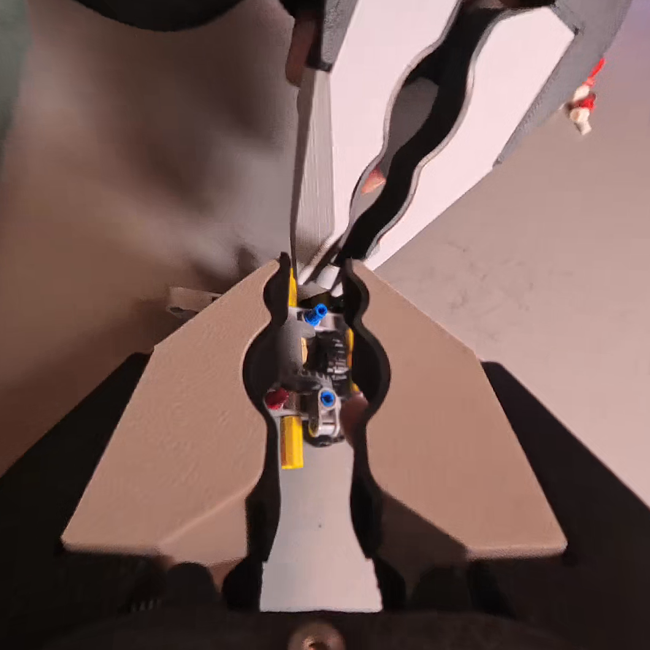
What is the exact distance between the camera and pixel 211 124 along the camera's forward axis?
221 millimetres

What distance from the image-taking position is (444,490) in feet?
0.234

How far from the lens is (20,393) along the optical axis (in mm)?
159

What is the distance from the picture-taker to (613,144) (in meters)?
0.314

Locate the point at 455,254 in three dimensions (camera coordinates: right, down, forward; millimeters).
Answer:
(63, -35, 239)

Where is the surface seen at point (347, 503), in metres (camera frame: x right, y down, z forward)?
(0.008, 0.063, 0.180)

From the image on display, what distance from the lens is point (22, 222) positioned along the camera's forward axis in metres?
0.179

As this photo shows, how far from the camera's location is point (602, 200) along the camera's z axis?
0.290m

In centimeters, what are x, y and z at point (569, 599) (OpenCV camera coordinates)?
(2.9, 3.2, 5.9)

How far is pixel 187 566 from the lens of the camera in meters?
0.061

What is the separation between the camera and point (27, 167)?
0.612 feet

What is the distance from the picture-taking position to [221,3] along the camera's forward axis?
9.45 inches

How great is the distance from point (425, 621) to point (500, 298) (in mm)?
203
